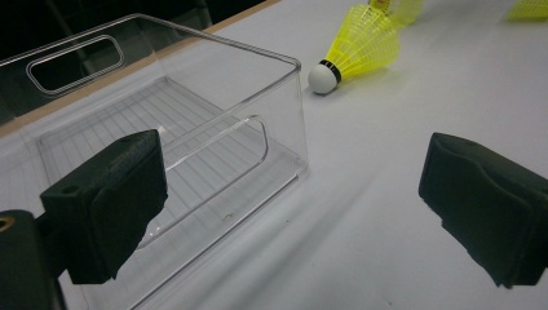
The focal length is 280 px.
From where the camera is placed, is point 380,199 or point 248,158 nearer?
point 380,199

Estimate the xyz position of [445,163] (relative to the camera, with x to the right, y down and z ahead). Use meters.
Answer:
(0.050, 0.002, 0.081)

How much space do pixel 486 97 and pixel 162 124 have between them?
285mm

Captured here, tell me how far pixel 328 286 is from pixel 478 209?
8.9cm

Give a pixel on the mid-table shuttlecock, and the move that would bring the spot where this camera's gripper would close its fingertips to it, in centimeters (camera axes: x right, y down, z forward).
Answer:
(361, 44), offset (7.3, -9.5, 14.3)

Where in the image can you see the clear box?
(194,122)

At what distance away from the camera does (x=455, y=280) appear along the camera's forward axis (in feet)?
0.43

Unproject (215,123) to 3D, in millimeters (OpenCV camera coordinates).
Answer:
(-26, -14, 122)

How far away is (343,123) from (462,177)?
15.9cm

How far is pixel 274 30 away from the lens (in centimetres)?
42.2

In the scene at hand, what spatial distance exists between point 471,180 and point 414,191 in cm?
10.6

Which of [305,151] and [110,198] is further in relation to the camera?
[305,151]

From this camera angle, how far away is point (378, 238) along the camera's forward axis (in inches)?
6.06

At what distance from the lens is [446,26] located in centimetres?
33.2

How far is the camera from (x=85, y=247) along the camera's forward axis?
0.199 feet

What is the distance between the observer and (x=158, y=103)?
11.98 inches

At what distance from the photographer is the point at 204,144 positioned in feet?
0.41

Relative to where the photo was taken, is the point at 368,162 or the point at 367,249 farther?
the point at 368,162

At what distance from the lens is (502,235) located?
0.07 m
